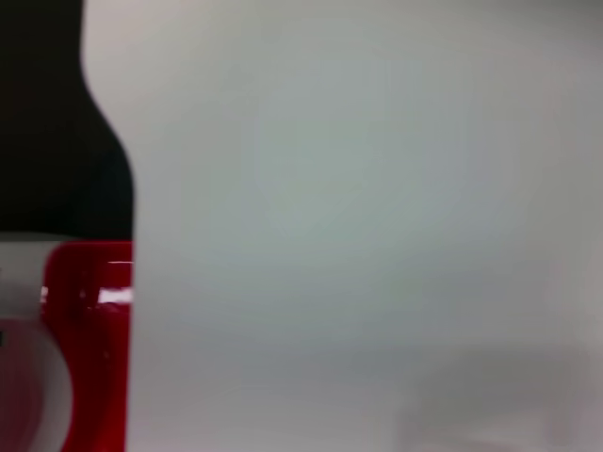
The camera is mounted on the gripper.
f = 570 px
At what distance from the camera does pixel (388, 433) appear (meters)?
0.210 meters.

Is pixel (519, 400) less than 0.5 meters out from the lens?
Yes.

